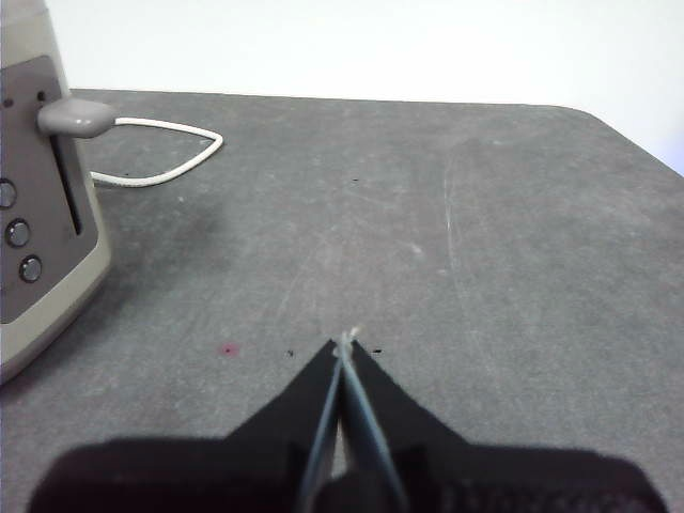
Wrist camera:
- What's the fingertip-to-target distance if the target is the button at column 17, row 234?
- The button at column 17, row 234 sits 19.1 cm from the gripper's fingertips.
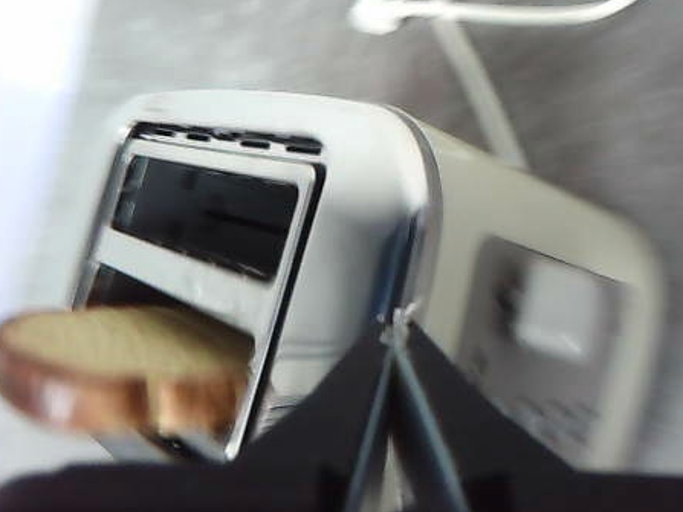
- What's the fingertip-to-target distance if the target is the toaster at column 310, row 220?
- The toaster at column 310, row 220 sits 10.4 cm from the gripper's fingertips.
